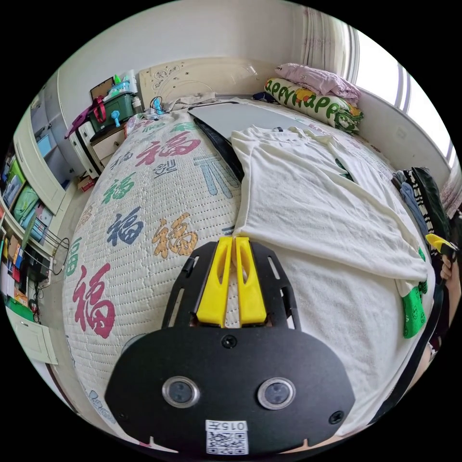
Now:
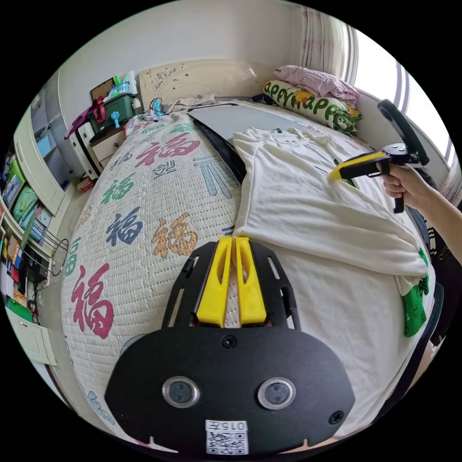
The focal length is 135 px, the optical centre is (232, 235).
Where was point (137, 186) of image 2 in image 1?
[138, 186]
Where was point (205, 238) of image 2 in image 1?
[206, 238]
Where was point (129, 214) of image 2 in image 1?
[130, 214]
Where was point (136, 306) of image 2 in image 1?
[137, 306]
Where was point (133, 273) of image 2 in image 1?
[134, 273]
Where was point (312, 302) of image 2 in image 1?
[311, 303]
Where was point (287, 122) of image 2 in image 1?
[288, 120]
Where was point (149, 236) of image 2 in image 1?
[149, 236]
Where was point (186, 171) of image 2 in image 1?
[187, 170]
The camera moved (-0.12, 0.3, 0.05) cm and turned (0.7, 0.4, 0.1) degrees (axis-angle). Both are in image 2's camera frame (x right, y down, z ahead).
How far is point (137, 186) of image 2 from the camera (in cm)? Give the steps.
Same point in image 1: (138, 186)
Lens distortion: too large to triangulate
Estimated depth ≈ 27.2 cm
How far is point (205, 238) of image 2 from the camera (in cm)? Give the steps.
Same point in image 1: (206, 238)
Lens distortion: small
With the camera's turn undone = (206, 238) rotated by (-0.7, -0.4, -0.1) degrees = (205, 240)
Disparity in y = 240 - 238 = 2 px, too small to triangulate
Estimated depth ≈ 19.4 cm
